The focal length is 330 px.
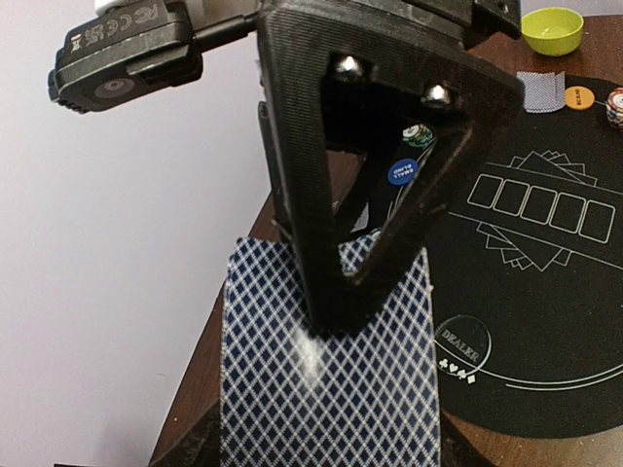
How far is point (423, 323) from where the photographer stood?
79 mm

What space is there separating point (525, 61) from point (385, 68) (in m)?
0.547

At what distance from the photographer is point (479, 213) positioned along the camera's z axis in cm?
35.2

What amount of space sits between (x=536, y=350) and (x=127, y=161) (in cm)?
61.7

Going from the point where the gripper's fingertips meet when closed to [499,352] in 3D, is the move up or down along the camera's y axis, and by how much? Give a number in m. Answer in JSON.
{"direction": "down", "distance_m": 0.051}

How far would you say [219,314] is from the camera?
56.7 centimetres

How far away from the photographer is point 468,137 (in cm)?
7.1

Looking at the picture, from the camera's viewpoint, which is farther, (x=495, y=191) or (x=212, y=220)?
(x=212, y=220)

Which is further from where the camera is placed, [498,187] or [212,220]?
[212,220]

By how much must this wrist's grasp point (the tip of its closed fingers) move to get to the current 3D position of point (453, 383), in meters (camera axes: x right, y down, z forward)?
(0.127, 0.084, 0.187)

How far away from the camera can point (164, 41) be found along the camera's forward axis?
7.9 cm

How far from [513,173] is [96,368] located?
0.699m

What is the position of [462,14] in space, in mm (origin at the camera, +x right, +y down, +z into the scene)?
(35, -57, 62)

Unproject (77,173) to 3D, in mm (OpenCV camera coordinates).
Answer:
(-388, -111, 414)

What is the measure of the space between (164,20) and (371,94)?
68mm

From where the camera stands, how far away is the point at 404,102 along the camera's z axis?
70 millimetres

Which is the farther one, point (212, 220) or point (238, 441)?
point (212, 220)

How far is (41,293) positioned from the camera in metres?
0.382

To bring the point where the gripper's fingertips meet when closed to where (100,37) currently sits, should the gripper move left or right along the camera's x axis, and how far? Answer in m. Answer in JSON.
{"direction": "left", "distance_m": 0.066}

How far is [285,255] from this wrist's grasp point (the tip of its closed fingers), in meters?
0.050

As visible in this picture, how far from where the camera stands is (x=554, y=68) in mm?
369

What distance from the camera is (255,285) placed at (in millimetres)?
90

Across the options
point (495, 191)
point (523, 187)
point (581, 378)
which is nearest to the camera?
point (581, 378)

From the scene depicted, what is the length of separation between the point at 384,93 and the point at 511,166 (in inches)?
14.36

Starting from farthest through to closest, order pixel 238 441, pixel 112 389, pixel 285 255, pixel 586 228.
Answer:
pixel 112 389
pixel 586 228
pixel 285 255
pixel 238 441

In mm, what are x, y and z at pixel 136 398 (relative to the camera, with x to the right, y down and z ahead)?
(-342, 288, 495)

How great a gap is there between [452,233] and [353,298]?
319 millimetres
